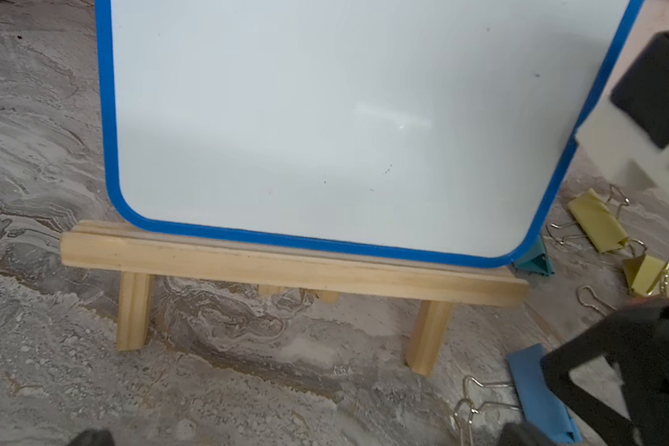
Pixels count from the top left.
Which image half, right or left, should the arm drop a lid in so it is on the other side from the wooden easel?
right

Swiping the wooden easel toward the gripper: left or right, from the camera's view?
right

